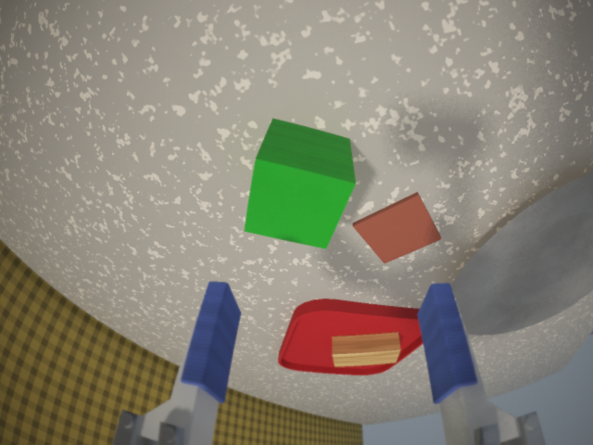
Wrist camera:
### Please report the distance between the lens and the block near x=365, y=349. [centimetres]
29.8 cm

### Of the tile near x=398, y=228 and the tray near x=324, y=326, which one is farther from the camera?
The tray

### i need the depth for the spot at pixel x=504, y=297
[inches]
9.8 in

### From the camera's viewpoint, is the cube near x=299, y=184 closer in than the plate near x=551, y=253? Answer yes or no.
Yes

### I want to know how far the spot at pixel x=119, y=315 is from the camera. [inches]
14.1 in

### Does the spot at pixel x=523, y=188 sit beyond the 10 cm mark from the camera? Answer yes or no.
Yes

